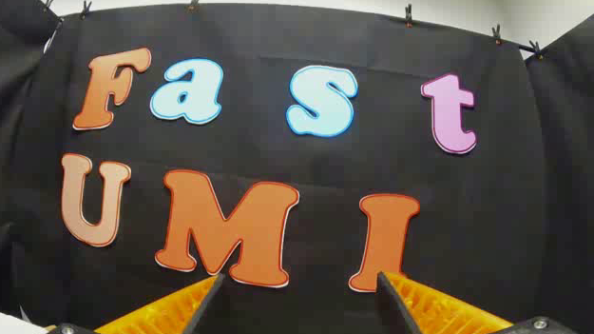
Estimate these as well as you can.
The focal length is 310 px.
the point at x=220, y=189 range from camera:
77.5 cm.
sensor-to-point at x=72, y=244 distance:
70.8 cm.
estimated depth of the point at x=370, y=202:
78.5 cm.
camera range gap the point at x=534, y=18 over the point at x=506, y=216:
67.8 cm.
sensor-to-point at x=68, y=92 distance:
78.2 cm.
